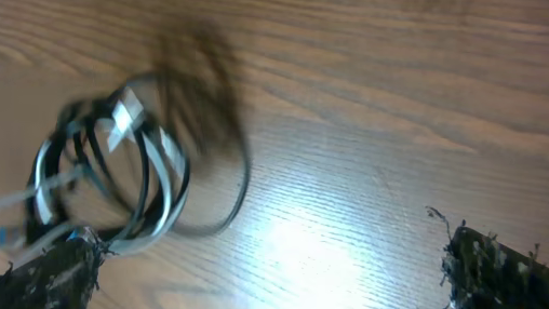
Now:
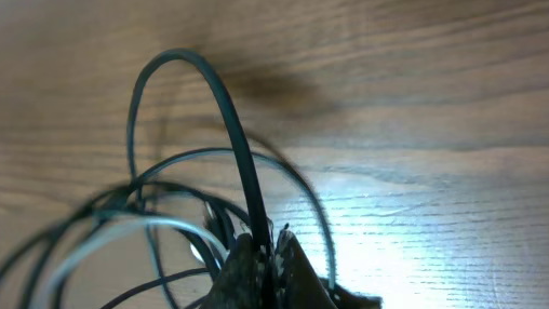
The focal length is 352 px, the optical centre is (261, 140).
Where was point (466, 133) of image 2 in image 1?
[522, 117]
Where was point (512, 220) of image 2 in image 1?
[531, 194]
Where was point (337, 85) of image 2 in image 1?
[433, 49]
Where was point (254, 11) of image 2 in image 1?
out of view
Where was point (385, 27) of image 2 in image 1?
[492, 13]
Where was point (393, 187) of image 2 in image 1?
[447, 144]
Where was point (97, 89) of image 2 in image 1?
out of view
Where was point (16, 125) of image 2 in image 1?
out of view
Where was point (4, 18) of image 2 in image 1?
out of view
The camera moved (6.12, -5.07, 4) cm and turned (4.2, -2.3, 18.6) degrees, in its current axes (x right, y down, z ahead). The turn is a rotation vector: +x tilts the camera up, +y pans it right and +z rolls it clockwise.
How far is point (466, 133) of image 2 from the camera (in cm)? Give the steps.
In image 1: (522, 117)
Lens distortion: small
Without the rotation = (522, 117) rotated by (-4.2, 2.3, -18.6) degrees = (524, 56)
Disparity in y = 56 - 133 = -77 px
Pixels from centre = 56 - 140 = -84 px
Depth = (focal length × move down - pixels from centre × move ahead) / disparity = (352 × (-5.07) - (-84) × 4) / (-77) = (-1784.64 - (-336)) / (-77) = -1448.64 / (-77) = 18.8 cm
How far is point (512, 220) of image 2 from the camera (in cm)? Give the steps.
In image 1: (531, 194)
Lens distortion: small
Without the rotation = (531, 194) rotated by (-4.2, 2.3, -18.6) degrees = (563, 127)
Disparity in y = 127 - 220 = -93 px
Pixels from centre = 127 - 140 = -13 px
Depth = (focal length × move down - pixels from centre × move ahead) / disparity = (352 × (-5.07) - (-13) × 4) / (-93) = (-1784.64 - (-52)) / (-93) = -1732.64 / (-93) = 18.6 cm
